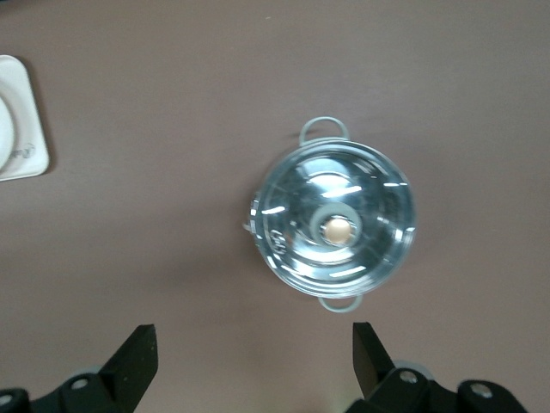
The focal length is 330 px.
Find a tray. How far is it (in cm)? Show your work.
Location: (27, 129)
Endpoints: (24, 67), (24, 177)
Apparent size = 177 − 67 = 110 px
Physical size ≈ 20.4 cm
Distance = focal length × physical size ÷ apparent size = 330 × 20.4 ÷ 110 = 61.2 cm
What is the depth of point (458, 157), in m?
0.60
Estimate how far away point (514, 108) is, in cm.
57.7
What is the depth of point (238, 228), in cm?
64.0
